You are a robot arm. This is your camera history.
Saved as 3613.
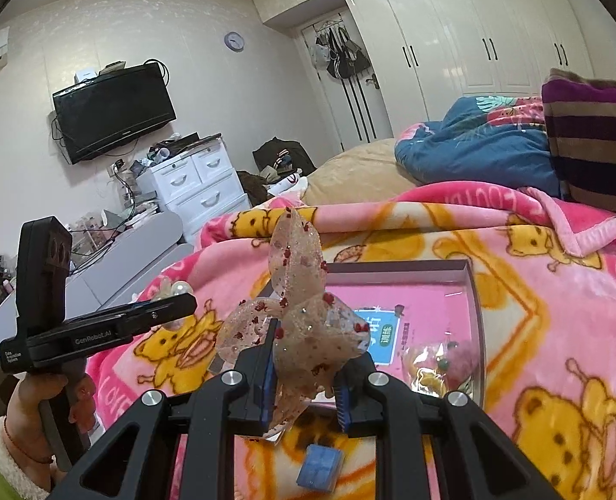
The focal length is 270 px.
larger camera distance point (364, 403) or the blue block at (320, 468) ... blue block at (320, 468)
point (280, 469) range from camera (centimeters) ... 19
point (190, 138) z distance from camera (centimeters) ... 149
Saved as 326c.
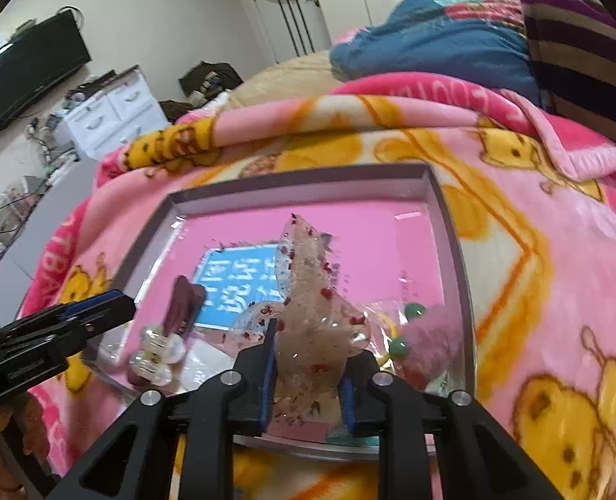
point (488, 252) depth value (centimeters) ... 18
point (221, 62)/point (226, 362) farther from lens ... point (221, 62)
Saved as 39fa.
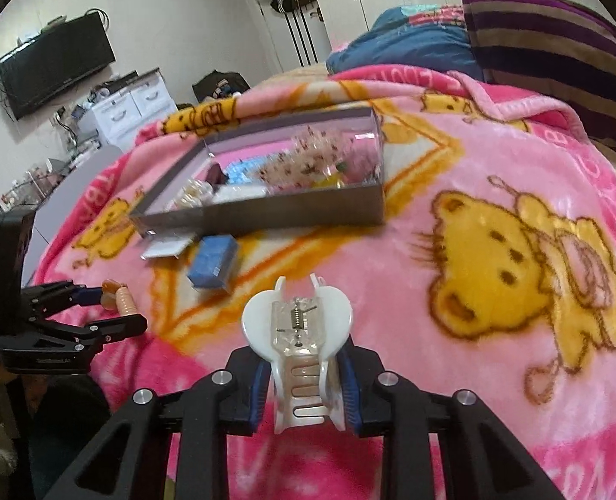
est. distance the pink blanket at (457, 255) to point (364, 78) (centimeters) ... 47
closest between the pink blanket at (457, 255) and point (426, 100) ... pink blanket at (457, 255)
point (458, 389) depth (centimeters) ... 11
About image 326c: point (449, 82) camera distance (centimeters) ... 29
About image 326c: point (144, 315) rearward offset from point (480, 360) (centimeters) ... 9
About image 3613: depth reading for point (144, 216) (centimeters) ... 120
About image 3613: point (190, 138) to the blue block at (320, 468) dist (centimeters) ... 179
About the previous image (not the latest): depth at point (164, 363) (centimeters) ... 16
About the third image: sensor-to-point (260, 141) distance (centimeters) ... 41
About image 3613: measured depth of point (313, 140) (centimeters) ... 303
